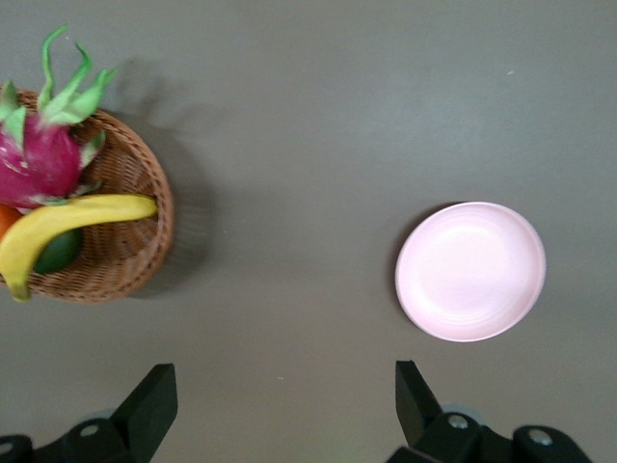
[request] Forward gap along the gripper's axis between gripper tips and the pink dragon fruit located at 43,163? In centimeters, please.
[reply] Close to 25.1 cm.
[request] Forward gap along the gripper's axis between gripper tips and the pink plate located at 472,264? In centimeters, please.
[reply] Close to 34.6 cm.
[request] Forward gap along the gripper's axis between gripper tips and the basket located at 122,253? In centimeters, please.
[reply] Close to 34.9 cm.
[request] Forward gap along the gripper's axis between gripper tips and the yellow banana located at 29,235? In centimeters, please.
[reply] Close to 26.3 cm.
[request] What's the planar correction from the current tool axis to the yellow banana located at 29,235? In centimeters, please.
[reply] The alignment correction needed for the yellow banana located at 29,235 in the gripper frame is 30.6 cm to the left and 2.7 cm up.
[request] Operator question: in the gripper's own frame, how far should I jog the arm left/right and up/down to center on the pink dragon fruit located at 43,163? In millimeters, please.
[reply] Go 275 mm to the left and 107 mm up.
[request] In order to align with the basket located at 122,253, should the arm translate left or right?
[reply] Left, as far as I can tell.
